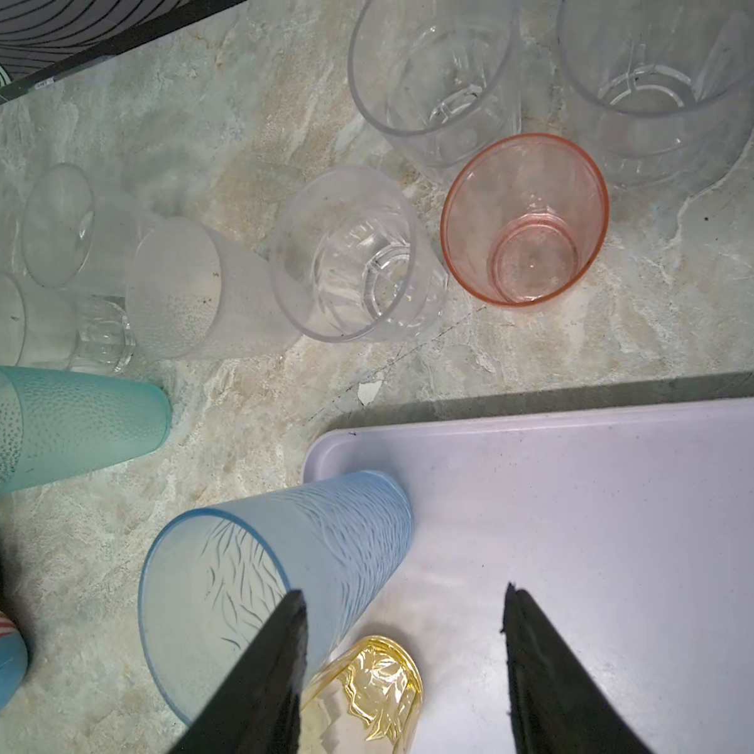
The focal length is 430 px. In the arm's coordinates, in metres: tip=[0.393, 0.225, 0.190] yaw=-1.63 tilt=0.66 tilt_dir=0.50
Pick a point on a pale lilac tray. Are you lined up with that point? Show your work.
Pale lilac tray: at (748, 551)
Going straight down, the gripper lands at: (508, 480)
Offset right in the image ≈ 0.118 m
Offset up in the image ≈ -0.026 m
Image right, in the arm's axes = (cos(yaw), sin(yaw)) = (cos(-1.63), sin(-1.63)) = (-0.059, -0.998)
Image up, in the arm's axes = (-sin(yaw), cos(yaw)) = (0.998, -0.059)
Move = offset right × image right + offset up × image up = 0.118 × (-0.059, -0.998) + (-0.026) × (0.998, -0.059) = (-0.033, -0.116) m
Target = tip + move = (0.393, 0.225) + (-0.033, -0.116) = (0.360, 0.109) m
Distance to move = √((-0.033)² + (-0.116)²) = 0.121 m
Lined up (within 0.02 m)? 0.121 ≥ 0.02, so no
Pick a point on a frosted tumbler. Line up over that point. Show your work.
Frosted tumbler: at (74, 422)
Going straight down, the gripper lands at: (508, 480)
Offset right in the image ≈ -0.281 m
Offset up in the image ≈ 0.031 m
Image right, in the arm's axes = (cos(yaw), sin(yaw)) = (cos(-1.63), sin(-1.63)) = (-0.059, -0.998)
Image up, in the arm's axes = (-sin(yaw), cos(yaw)) = (0.998, -0.059)
Move = offset right × image right + offset up × image up = -0.281 × (-0.059, -0.998) + 0.031 × (0.998, -0.059) = (0.048, 0.279) m
Target = tip + move = (0.393, 0.225) + (0.048, 0.279) = (0.441, 0.504) m
Distance to move = √(0.048² + 0.279²) = 0.283 m
Already lined up (within 0.02 m)? 0.283 ≥ 0.02, so no
